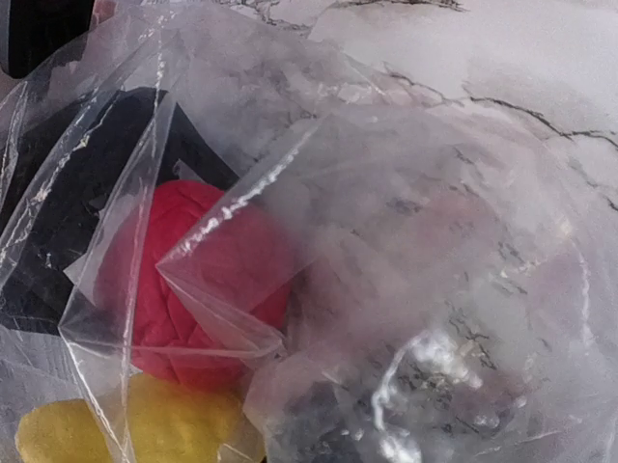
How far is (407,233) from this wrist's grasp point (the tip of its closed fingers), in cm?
6.1

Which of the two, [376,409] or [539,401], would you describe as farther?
[376,409]

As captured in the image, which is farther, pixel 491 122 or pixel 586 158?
pixel 491 122

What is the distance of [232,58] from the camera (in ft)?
0.62

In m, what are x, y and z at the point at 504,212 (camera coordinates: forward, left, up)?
(0.086, -0.061, 0.005)

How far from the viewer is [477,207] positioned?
0.301 feet

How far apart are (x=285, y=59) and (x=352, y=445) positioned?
175mm

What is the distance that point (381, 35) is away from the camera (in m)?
0.13

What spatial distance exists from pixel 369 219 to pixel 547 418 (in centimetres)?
8.7

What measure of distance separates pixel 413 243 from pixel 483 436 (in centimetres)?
6.5

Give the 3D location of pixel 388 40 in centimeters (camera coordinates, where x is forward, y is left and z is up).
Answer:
(12.4, -3.8, 8.1)

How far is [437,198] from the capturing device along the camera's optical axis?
0.10 m

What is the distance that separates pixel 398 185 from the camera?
10.9cm

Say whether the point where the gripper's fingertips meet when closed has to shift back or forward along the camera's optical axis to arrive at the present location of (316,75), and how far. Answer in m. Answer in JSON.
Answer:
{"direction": "forward", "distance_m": 0.050}

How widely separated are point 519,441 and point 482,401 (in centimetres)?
1.8

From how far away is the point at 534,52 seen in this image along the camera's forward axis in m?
0.09

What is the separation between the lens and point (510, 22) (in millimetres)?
93

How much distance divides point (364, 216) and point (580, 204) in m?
0.07

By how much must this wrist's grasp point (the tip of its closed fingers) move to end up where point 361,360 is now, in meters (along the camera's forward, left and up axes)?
(0.008, -0.019, 0.009)

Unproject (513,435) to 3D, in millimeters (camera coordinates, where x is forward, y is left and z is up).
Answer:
(68, -60, -59)

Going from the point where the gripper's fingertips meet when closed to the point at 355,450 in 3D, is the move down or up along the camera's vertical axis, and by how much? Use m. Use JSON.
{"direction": "down", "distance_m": 0.023}

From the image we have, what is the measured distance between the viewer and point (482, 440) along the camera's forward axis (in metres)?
0.07

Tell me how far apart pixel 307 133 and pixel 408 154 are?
4.6 cm

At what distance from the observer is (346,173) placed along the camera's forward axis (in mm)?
122
